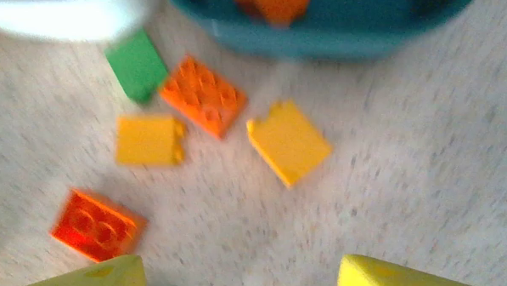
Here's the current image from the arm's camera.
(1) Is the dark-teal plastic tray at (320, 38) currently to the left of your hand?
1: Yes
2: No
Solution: 2: No
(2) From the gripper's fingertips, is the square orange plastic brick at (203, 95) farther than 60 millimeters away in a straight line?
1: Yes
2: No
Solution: 1: Yes
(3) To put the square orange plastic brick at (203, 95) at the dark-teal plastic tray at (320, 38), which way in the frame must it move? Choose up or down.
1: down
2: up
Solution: 2: up
